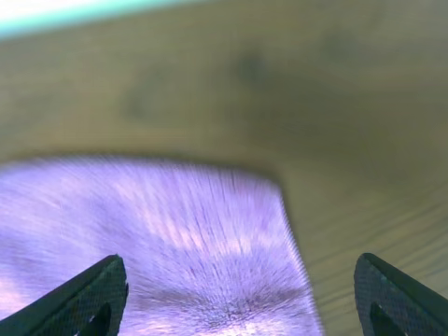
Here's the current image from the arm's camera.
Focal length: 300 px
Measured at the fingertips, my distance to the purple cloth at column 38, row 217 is 18.3 centimeters.
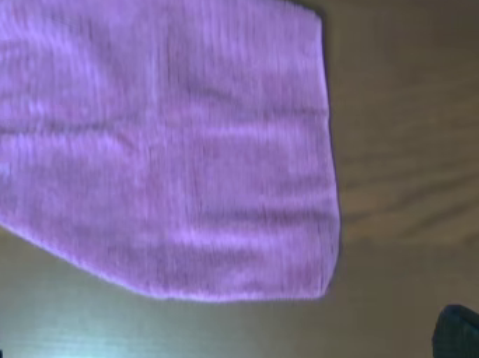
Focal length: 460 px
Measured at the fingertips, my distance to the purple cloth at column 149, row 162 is 28.6 centimeters.
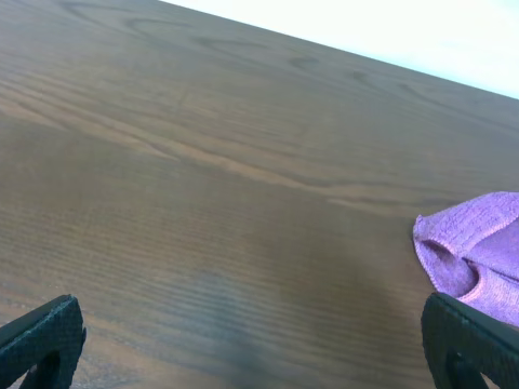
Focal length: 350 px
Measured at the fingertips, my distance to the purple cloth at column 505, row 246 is 27.8 centimeters.
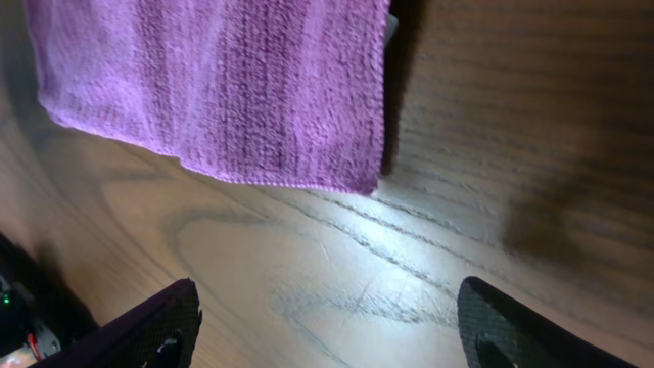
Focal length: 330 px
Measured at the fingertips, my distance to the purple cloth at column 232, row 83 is 8.8 centimeters.
